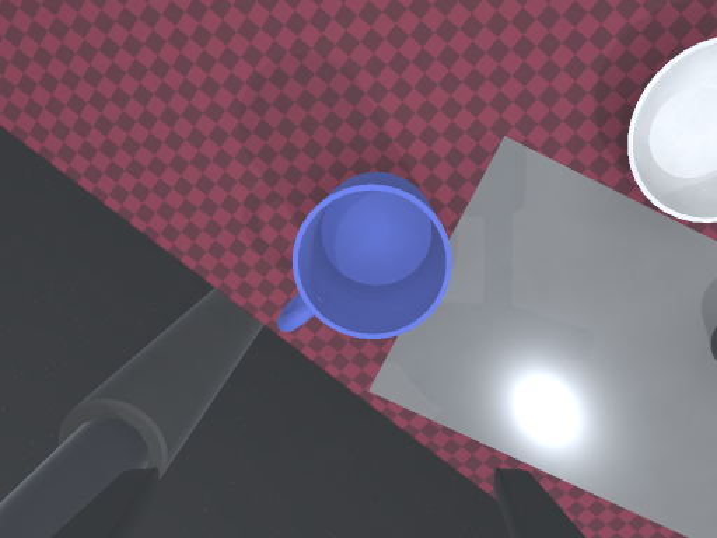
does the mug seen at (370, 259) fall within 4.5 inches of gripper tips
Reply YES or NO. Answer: NO.
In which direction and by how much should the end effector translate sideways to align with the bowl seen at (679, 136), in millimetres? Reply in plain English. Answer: Taken left-right from the claw, the bowl seen at (679, 136) is located 219 millimetres to the right.
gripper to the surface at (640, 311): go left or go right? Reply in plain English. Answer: Relative to my fingers, the surface at (640, 311) is on my right.
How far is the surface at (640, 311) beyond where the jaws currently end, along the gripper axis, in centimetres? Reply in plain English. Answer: Moving straight along its axis, the tool tip reaches the level of the surface at (640, 311) after 23.5 centimetres.
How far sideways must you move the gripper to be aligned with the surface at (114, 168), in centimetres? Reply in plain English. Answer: Taken left-right from the claw, the surface at (114, 168) is located 17.2 centimetres to the left.
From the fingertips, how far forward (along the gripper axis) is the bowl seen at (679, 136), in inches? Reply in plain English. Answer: Along the tool axis, the bowl seen at (679, 136) sits beyond the tool tip by 9.2 inches.
